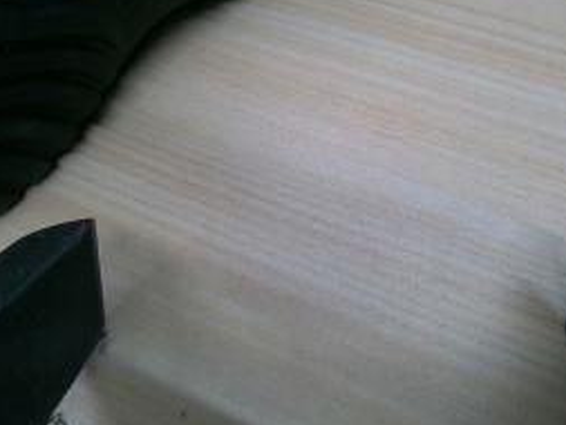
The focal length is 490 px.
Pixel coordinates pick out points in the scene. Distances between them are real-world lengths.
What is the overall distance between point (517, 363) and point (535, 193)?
3.9 centimetres

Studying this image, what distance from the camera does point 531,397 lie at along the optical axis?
93 mm

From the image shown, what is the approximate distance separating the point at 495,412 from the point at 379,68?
0.09 meters

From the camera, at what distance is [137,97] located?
0.410 feet

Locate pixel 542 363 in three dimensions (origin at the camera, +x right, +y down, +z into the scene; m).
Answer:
(0.051, 0.030, 0.096)

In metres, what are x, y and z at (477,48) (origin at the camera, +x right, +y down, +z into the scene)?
(0.053, -0.045, 0.130)

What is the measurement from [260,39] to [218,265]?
6.5cm

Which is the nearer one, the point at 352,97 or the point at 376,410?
the point at 376,410

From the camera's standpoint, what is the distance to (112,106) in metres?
0.12

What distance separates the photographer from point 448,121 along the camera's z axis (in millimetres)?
120

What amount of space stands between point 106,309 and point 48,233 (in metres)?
0.03

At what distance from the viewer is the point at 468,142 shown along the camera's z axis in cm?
11.7

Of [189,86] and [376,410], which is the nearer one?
[376,410]

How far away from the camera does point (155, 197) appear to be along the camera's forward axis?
11.3 centimetres

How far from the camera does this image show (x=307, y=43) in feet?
0.43

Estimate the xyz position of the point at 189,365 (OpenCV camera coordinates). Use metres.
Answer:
(-0.019, 0.030, 0.097)

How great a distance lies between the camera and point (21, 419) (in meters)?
0.06

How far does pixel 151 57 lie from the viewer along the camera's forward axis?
0.429ft

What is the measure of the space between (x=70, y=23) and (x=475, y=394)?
0.11 m
